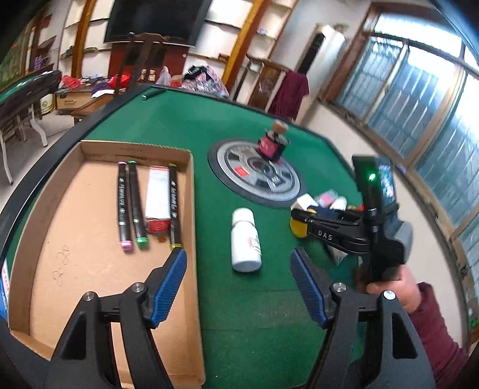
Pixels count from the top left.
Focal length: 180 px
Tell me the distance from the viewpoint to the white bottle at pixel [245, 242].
20.5 cm
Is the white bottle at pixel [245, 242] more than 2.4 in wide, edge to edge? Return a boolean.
False
